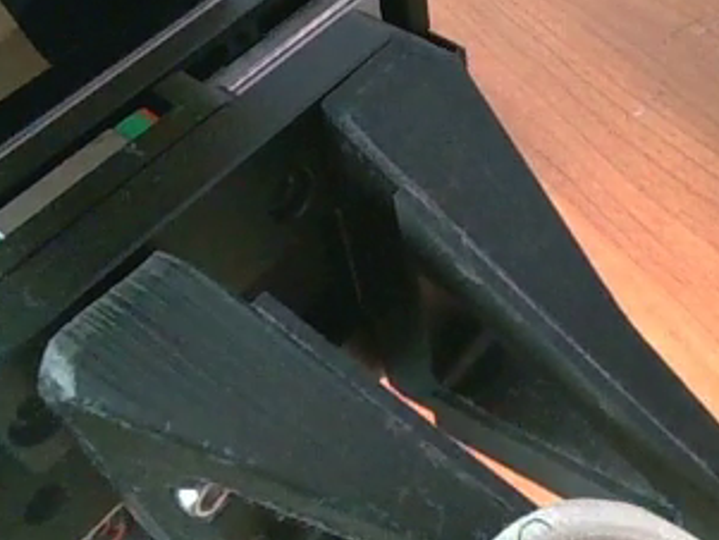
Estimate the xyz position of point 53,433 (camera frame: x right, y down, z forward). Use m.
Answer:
(-0.035, 0.019, 0.115)

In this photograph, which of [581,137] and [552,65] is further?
[552,65]

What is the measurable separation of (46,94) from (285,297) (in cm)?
4.2

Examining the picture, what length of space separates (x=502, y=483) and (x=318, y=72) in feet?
0.193

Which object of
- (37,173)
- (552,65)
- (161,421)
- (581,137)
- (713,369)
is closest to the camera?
(161,421)

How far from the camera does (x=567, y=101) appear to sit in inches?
13.84

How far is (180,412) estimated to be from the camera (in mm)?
102

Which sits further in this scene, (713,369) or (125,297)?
(713,369)

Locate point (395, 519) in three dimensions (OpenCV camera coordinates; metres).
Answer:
(0.004, 0.026, 0.099)

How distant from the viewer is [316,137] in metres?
0.126

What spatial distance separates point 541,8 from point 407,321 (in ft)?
0.916

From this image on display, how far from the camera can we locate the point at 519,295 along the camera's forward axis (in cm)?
11.2

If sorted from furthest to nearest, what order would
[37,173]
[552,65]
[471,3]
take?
[471,3] > [552,65] > [37,173]

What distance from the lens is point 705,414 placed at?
0.355 feet

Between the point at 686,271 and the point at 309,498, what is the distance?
20.8 cm

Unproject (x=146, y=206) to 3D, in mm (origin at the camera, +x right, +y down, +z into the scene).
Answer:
(-25, -8, 115)

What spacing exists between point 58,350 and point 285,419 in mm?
25

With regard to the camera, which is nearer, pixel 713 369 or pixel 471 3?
pixel 713 369

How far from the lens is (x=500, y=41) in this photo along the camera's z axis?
1.314ft

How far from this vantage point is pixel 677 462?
0.108m

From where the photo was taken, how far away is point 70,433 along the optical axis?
0.116m

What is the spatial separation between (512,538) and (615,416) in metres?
0.024

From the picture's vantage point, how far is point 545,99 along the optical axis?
0.363 m
